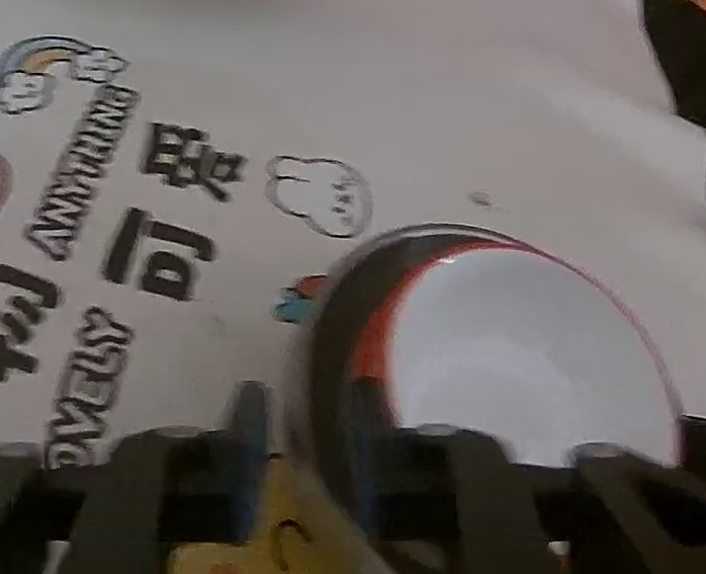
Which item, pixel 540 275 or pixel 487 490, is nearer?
pixel 487 490

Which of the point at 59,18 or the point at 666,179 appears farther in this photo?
the point at 666,179

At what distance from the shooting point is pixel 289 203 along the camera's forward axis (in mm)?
282

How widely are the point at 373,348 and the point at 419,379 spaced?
0.014 meters

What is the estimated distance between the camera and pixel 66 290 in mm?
222

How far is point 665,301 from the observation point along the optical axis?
0.346 metres

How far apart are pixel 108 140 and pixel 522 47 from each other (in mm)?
277

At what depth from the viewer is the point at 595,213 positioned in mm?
365

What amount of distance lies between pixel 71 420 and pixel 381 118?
202 millimetres

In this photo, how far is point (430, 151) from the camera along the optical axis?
338mm

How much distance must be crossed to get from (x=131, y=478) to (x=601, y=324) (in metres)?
0.148

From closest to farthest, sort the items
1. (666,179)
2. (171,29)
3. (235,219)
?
(235,219)
(171,29)
(666,179)

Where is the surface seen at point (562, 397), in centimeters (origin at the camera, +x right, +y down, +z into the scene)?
(5.6, 3.0, 19.6)

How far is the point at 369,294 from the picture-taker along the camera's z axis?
184 millimetres

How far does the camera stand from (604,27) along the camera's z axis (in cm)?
51.9

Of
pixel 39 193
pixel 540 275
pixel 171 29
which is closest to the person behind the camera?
pixel 540 275

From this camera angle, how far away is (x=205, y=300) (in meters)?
0.242

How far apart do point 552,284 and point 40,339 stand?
0.146 meters

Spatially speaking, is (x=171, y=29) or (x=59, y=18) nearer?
(x=59, y=18)

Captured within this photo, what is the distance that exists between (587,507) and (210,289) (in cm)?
17.6

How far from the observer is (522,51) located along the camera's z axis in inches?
17.20

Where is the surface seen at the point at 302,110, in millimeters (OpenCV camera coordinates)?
(-21, -75, 318)

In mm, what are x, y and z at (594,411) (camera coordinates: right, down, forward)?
(65, 34, 195)
